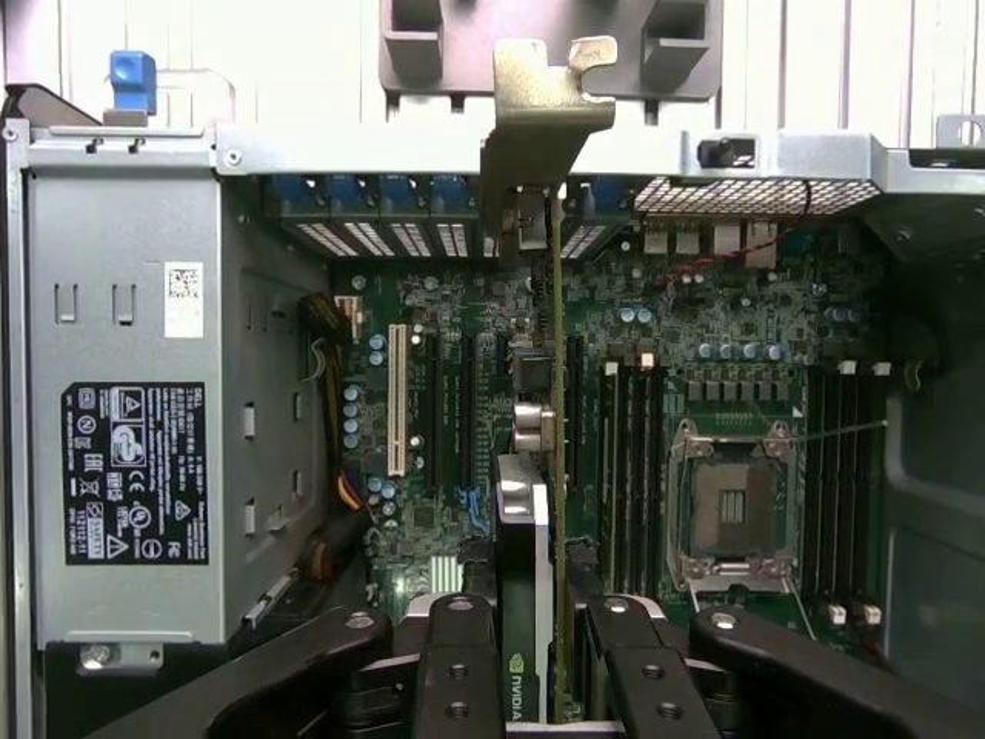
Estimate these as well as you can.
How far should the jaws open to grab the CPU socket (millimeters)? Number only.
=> 77
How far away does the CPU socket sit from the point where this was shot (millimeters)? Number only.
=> 357
